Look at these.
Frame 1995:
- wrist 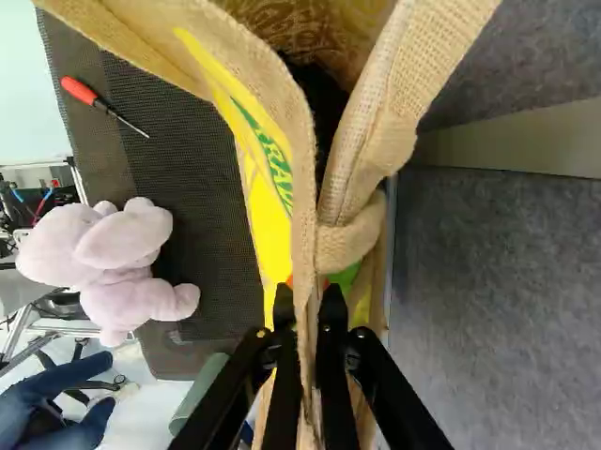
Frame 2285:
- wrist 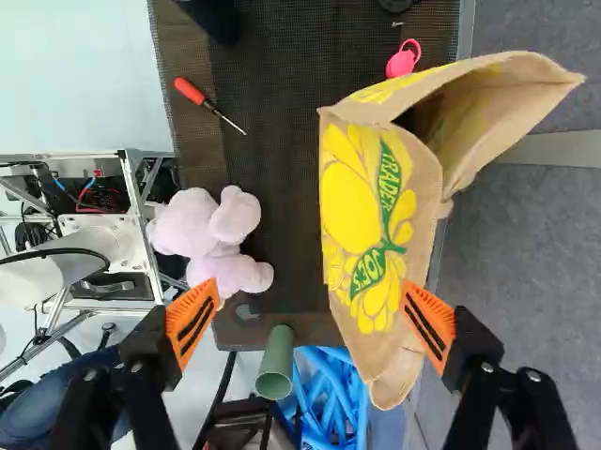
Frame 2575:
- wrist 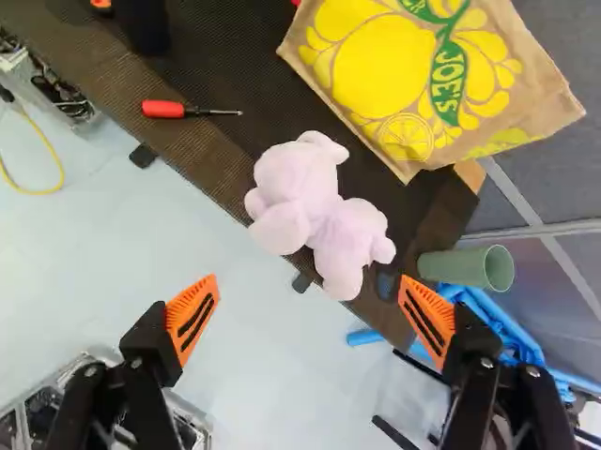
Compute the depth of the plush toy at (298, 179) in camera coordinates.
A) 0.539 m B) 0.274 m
B
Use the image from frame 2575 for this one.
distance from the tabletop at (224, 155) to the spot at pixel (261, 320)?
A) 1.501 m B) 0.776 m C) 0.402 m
B
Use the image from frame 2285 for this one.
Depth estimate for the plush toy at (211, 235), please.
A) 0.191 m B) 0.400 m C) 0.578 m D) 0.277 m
B
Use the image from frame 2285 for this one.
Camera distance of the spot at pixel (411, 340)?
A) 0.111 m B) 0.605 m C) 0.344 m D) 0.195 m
C
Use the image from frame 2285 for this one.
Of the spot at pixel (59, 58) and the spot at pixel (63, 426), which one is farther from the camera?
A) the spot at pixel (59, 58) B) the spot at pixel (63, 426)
A
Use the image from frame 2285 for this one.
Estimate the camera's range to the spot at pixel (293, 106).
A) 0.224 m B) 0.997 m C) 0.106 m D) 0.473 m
D
